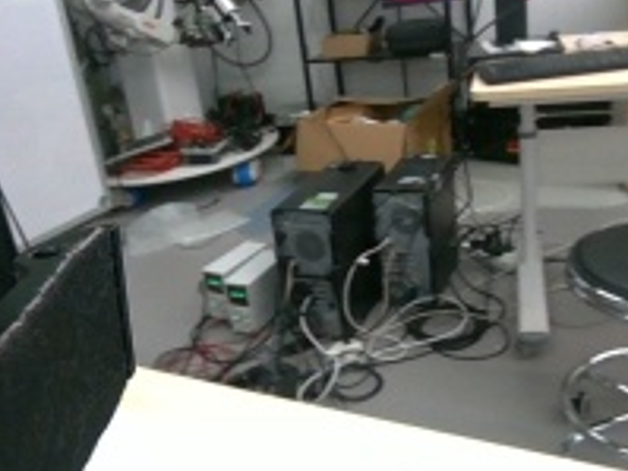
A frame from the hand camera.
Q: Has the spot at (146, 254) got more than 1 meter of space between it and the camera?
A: Yes
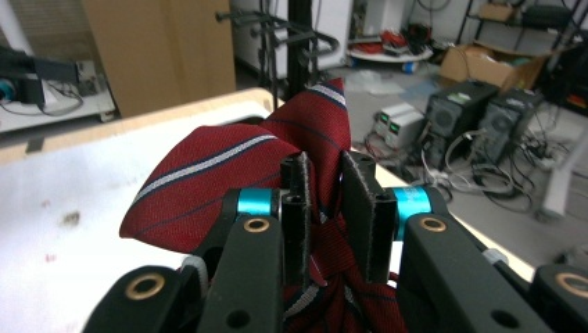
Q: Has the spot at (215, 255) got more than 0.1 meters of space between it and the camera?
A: No
